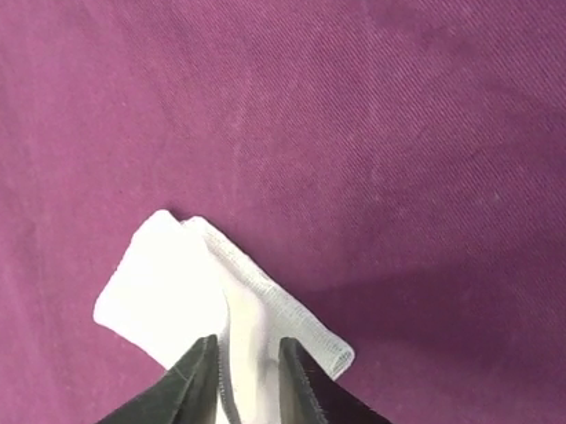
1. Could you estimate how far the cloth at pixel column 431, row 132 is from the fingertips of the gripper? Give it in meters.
Close to 0.073 meters.
